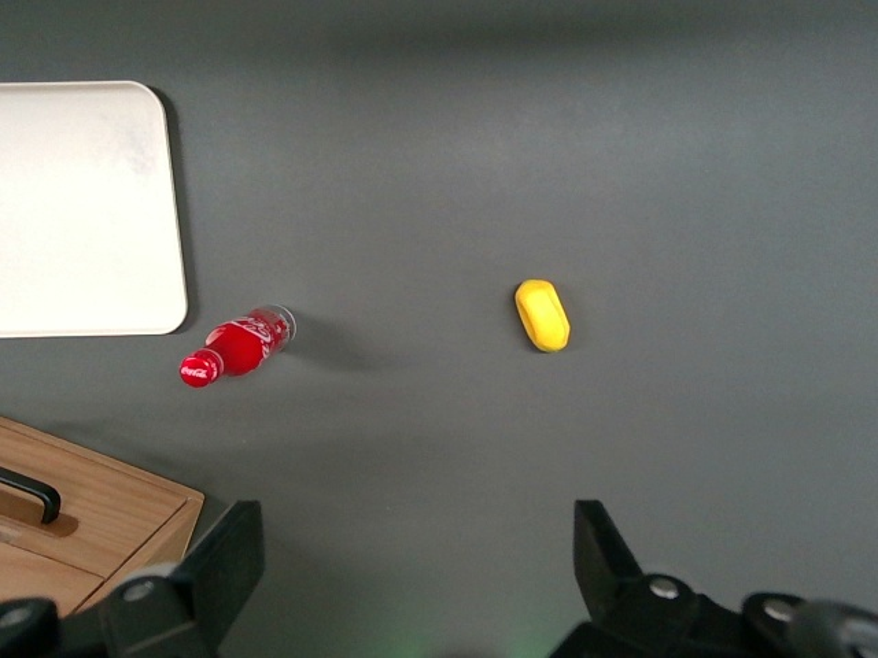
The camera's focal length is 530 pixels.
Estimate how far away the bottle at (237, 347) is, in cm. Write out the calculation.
Real size ~ 5.0 cm
Opposite edges: (226, 321), (248, 372)
Apparent size = sqrt((248 - 226)**2 + (372 - 321)**2) = 56 px
Depth = focal length * real size / apparent size = 530 * 5.0 / 56 = 47.3 cm
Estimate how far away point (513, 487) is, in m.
0.635
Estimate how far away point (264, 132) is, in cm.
55.5
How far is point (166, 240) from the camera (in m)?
0.577
